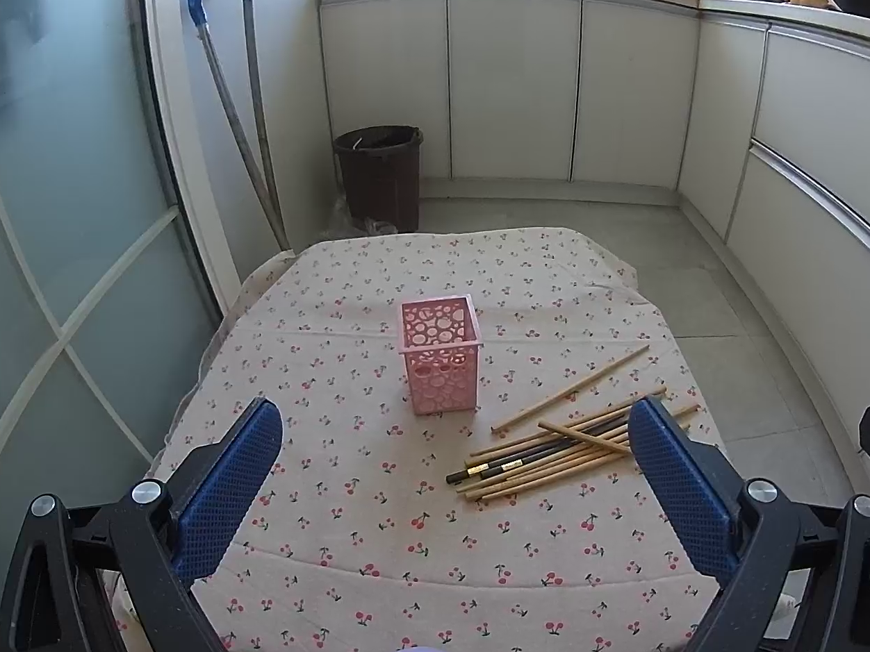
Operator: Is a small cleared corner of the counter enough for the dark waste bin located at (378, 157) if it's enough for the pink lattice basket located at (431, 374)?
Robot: no
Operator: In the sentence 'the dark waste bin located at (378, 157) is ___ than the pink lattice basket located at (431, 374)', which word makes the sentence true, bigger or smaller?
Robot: bigger
